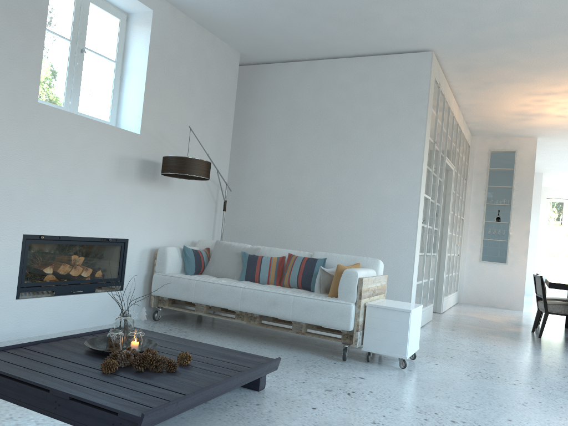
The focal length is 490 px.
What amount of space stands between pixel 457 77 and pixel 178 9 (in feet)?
11.8

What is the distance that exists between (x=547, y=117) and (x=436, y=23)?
3.92 metres

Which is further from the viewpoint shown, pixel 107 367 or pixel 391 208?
pixel 391 208

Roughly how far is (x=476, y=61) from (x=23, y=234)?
510 cm

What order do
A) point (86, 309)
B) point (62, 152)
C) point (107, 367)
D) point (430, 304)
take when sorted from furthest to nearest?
point (430, 304)
point (86, 309)
point (62, 152)
point (107, 367)

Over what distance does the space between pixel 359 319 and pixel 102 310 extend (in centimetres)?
234

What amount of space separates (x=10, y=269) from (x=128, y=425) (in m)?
2.19

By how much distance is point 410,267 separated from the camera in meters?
5.48

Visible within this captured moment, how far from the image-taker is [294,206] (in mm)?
6165

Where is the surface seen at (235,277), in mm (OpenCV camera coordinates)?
(-494, 594, 5007)

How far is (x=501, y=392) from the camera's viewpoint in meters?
3.58

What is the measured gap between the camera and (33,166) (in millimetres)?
3789

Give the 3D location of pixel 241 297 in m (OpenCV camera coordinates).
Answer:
(-0.38, 0.70, 4.45)

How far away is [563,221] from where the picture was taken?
15272 mm

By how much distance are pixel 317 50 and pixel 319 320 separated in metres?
3.40

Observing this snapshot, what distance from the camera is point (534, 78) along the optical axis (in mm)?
6139

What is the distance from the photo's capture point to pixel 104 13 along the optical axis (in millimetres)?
4684

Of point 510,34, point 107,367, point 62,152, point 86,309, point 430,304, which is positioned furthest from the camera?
point 430,304

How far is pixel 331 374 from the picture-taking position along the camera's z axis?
364 centimetres

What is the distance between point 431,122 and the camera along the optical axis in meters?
5.83

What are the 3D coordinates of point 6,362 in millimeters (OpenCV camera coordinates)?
(-1443, 746, 2561)

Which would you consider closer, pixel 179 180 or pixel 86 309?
pixel 86 309

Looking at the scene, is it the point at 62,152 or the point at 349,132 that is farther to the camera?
the point at 349,132
